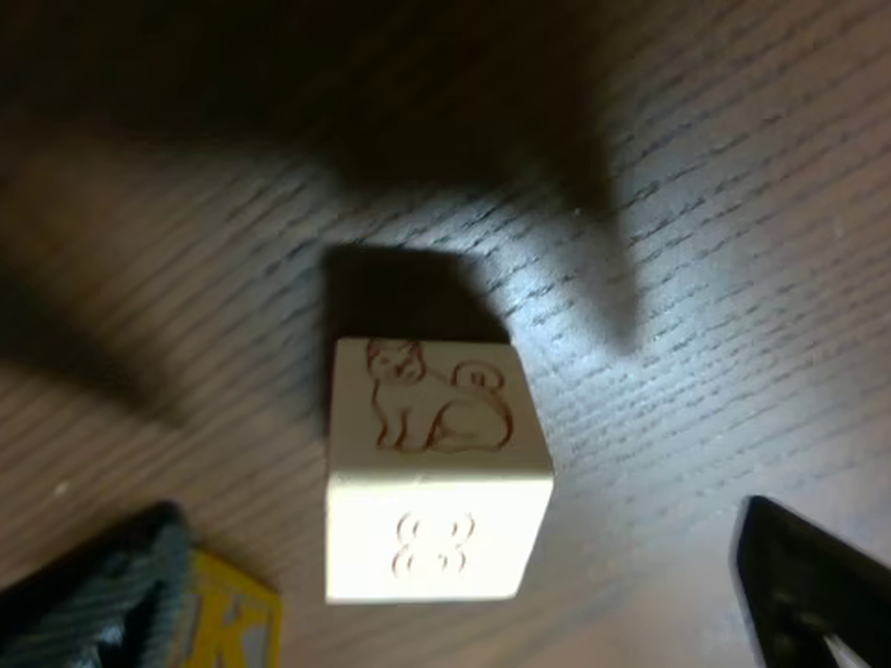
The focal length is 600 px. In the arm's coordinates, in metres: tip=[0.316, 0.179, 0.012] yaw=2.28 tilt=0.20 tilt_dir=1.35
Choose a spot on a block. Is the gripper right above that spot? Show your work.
Block: at (439, 494)
Spot straight below the gripper: (449, 552)
Error right in the picture ≈ -0.002 m
Error up in the picture ≈ 0.020 m
Picture right, in the arm's axes = (cos(yaw), sin(yaw)) = (cos(2.28), sin(2.28)) = (-0.651, 0.759)
Picture up, in the arm's axes = (-sin(yaw), cos(yaw)) = (-0.759, -0.651)
Move = error right · picture right + error up · picture up = -0.002 · (-0.651, 0.759) + 0.020 · (-0.759, -0.651) = (-0.014, -0.015) m
New position = tip + move = (0.316, 0.179) + (-0.014, -0.015) = (0.302, 0.164) m
Distance to move = √((-0.014)² + (-0.015)²) = 0.021 m
Lined up (within 0.02 m)? 0.021 ≥ 0.02, so no
